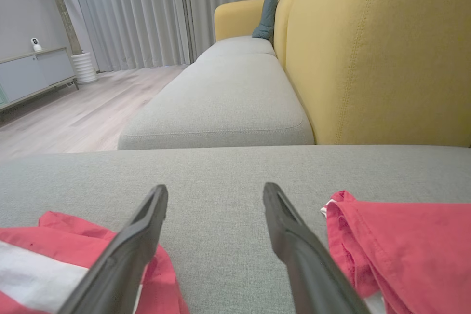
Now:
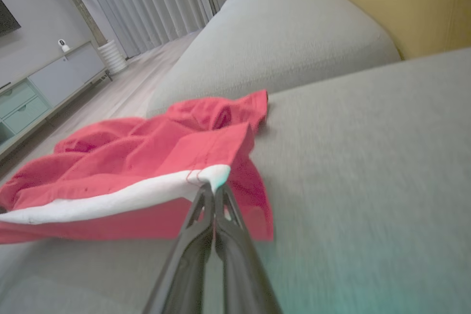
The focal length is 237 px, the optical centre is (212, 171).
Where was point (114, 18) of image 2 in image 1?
[94, 32]
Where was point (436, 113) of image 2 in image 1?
[301, 180]
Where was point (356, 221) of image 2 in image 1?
[247, 226]
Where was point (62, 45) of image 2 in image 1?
[34, 43]
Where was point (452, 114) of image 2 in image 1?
[308, 182]
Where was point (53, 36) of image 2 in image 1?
[27, 33]
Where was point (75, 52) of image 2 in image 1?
[47, 54]
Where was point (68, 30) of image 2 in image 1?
[44, 32]
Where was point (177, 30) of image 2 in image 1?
[153, 60]
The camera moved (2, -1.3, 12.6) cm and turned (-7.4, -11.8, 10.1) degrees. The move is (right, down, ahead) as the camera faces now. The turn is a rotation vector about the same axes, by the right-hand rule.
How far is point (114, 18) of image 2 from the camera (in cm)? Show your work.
Same point in image 1: (94, 32)
Lens distortion: small
With the camera's turn undone = (94, 32) rotated by (7.4, 11.8, -10.1) degrees = (119, 22)
Shift in x = 119 - 114 = 5 px, too small to triangulate
Estimated depth ≈ 354.2 cm
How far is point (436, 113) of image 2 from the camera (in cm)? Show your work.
Same point in image 1: (301, 180)
Lens distortion: too large to triangulate
Estimated depth ≈ 17.1 cm
